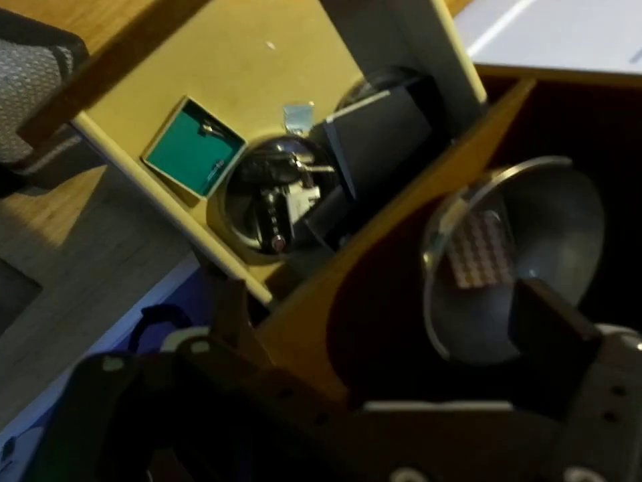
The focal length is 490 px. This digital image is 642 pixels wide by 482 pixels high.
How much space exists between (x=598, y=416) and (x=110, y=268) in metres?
1.574

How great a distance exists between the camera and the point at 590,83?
412mm

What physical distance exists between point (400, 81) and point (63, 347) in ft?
4.720

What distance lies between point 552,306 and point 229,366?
9.1cm

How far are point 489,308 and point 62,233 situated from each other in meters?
1.307

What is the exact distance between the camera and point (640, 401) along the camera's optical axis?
9.3 centimetres

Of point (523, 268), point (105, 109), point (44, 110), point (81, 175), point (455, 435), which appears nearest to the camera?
point (455, 435)

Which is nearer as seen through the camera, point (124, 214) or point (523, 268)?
point (523, 268)

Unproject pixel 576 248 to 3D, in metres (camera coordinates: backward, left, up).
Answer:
(-0.478, -0.238, -0.007)

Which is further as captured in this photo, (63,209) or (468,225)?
(63,209)

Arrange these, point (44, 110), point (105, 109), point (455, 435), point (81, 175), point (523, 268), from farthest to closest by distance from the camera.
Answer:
1. point (81, 175)
2. point (523, 268)
3. point (105, 109)
4. point (44, 110)
5. point (455, 435)

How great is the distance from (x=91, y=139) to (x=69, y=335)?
1367 mm

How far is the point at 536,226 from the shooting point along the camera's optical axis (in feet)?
1.587

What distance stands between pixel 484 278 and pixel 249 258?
0.767ft

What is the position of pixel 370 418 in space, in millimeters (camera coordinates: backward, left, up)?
(-91, -9, -33)

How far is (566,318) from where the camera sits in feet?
0.439

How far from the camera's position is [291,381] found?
0.095 m

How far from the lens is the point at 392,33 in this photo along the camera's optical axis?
503 mm

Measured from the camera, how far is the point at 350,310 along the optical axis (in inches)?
17.76

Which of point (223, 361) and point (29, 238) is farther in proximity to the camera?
point (29, 238)

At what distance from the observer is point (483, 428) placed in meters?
0.093

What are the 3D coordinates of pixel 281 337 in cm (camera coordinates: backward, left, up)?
(-43.2, 3.5, -8.5)

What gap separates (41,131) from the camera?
0.307 m
